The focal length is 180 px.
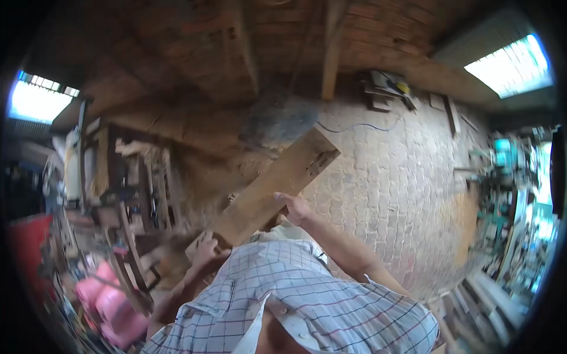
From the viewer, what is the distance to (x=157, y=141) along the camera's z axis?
1.099 metres

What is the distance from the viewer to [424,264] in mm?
1521

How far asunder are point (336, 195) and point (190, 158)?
119.3 cm

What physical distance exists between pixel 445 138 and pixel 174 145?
9.014ft

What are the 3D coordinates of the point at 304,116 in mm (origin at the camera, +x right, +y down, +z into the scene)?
(106, -310, 898)

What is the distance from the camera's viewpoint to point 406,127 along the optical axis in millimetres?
1397

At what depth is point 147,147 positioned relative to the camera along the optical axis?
1101 mm

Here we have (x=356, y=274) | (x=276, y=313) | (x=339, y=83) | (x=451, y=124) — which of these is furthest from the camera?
(x=451, y=124)

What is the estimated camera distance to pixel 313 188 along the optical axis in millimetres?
1385

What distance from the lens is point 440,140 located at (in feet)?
4.662

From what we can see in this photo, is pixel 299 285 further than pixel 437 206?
No

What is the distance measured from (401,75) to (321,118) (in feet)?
2.771

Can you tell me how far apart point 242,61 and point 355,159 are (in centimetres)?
109.8

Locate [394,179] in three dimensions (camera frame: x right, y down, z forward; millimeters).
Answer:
(976, 31, 1410)

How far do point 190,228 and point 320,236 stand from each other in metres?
1.249

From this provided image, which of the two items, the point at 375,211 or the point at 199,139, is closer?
the point at 199,139

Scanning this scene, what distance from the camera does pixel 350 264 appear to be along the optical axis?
0.406 meters

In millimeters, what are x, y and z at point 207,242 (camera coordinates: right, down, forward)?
(-247, 213, 536)

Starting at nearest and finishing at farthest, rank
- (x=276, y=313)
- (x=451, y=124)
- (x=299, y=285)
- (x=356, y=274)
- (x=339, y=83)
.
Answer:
(x=276, y=313), (x=299, y=285), (x=356, y=274), (x=339, y=83), (x=451, y=124)

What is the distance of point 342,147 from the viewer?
138.9 centimetres

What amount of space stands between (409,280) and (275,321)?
226.1cm

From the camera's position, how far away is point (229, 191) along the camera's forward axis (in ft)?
4.411
